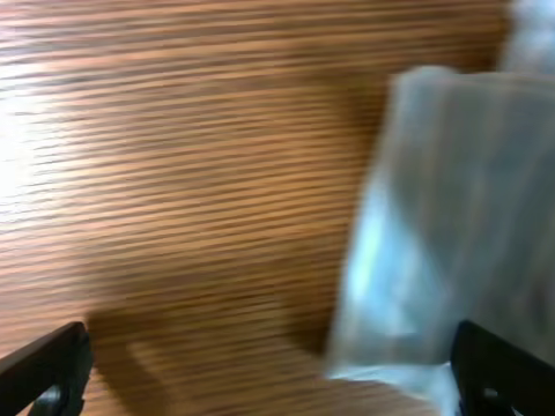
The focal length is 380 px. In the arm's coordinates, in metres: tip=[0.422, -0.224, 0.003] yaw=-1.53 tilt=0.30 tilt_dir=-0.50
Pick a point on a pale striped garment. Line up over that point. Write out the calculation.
Pale striped garment: at (498, 240)
Where the gripper would land: (265, 319)
Error right in the image: about 0.065 m
Error up in the image: about 0.023 m
Image right, in the arm's axes = (cos(yaw), sin(yaw)) = (cos(-1.53), sin(-1.53)) = (0.041, -0.999)
Image up, in the arm's axes = (-sin(yaw), cos(yaw)) = (0.999, 0.041)
Move = error right * image right + error up * image up = 0.065 * (0.041, -0.999) + 0.023 * (0.999, 0.041) = (0.026, -0.064) m
New position = tip + move = (0.422, -0.224) + (0.026, -0.064) = (0.448, -0.288) m
Distance to move = sqrt(0.026^2 + (-0.064)^2) = 0.069 m
Lined up before moving (within 0.02 m)? 0.069 >= 0.02, so no
